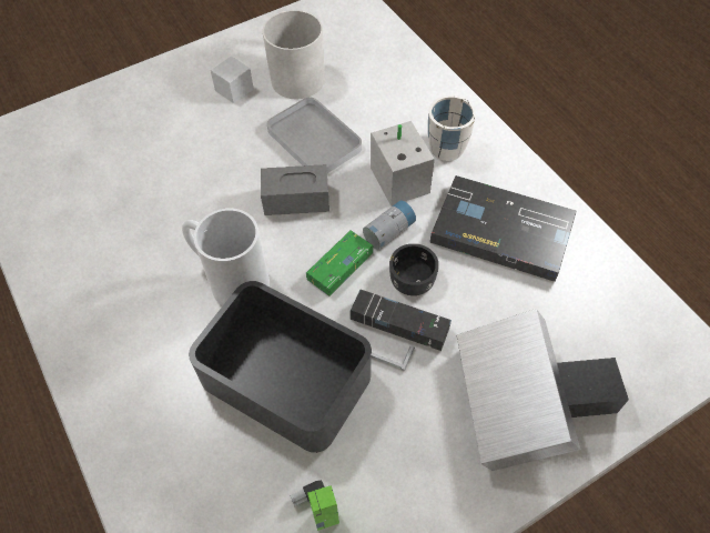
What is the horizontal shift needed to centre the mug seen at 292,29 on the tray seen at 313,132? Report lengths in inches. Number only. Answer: 5
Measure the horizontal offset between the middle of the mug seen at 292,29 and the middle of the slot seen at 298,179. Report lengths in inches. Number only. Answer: 9
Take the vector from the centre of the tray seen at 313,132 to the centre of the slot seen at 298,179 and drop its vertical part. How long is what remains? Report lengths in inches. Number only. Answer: 4
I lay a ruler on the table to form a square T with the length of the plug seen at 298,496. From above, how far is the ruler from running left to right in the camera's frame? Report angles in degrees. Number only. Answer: 65
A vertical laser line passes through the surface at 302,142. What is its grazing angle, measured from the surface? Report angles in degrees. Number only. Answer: 90
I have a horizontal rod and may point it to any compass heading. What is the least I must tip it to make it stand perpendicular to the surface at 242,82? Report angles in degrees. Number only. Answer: 1
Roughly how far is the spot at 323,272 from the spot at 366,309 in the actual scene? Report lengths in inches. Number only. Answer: 3
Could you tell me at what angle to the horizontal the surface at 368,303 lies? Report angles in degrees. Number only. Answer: 0
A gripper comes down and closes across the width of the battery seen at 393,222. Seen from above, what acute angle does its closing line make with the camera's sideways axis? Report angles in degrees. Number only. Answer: 49
